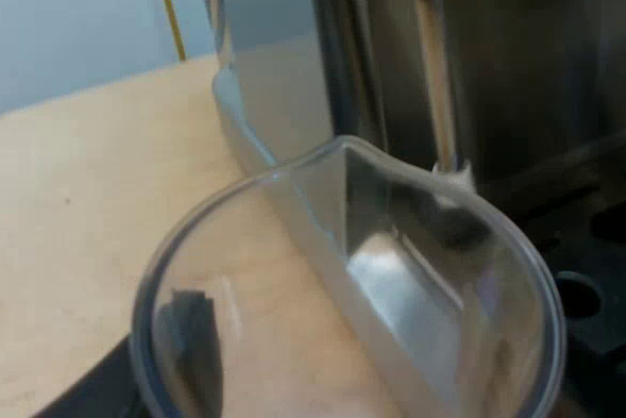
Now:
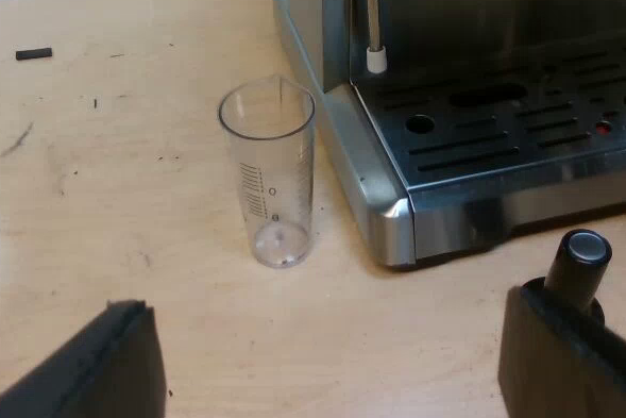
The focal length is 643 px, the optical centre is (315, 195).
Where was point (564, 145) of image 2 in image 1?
out of view
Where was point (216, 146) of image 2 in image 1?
hidden
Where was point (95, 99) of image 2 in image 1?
out of view
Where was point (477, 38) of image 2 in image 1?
[595, 111]
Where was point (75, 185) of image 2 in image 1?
out of view
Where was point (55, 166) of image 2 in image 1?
out of view
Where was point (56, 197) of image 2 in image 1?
out of view
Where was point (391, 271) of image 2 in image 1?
out of view
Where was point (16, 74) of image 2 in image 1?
out of view
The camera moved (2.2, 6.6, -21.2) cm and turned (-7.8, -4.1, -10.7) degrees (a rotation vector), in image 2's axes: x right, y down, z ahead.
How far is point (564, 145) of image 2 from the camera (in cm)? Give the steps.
Same point in image 1: out of view, so can't triangulate
Depth ~ 40.2 cm
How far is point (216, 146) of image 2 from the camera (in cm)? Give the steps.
Same point in image 1: hidden, so can't triangulate
Depth ~ 49.3 cm
